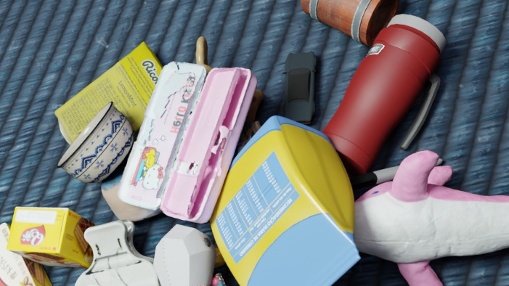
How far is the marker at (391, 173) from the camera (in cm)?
81.4
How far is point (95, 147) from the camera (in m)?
0.87
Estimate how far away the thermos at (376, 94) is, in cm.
84.6
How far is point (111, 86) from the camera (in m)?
0.97
